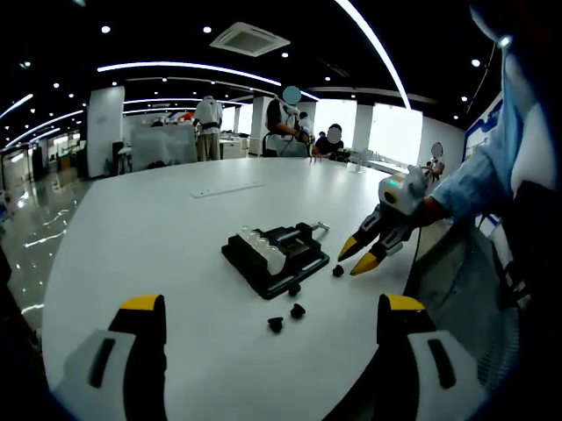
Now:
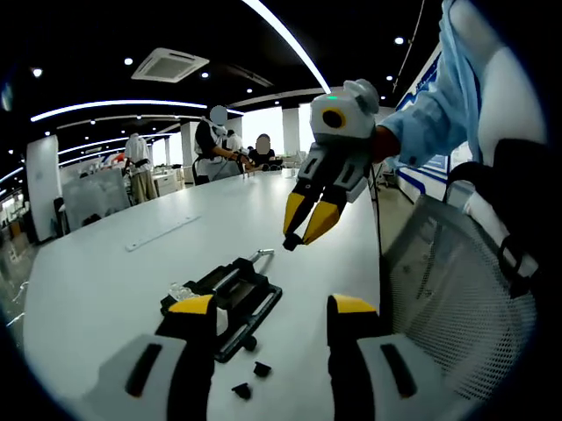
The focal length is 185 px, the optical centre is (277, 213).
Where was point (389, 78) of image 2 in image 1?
[464, 99]
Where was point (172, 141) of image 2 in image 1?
[243, 111]
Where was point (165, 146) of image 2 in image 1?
[235, 114]
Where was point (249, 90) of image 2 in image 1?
[327, 78]
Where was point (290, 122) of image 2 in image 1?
[363, 118]
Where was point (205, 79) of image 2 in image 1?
[284, 58]
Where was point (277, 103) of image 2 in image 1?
[353, 96]
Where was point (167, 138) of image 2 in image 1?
[238, 107]
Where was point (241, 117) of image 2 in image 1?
[315, 102]
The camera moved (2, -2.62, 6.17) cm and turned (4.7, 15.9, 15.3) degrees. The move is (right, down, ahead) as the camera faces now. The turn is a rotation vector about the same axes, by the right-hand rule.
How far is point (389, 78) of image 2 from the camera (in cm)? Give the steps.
Match in image 1: (464, 99)
Lens distortion: too large to triangulate
Depth ≈ 281.2 cm
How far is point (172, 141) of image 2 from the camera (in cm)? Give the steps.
Match in image 1: (243, 111)
Lens distortion: too large to triangulate
Depth ≈ 540.2 cm
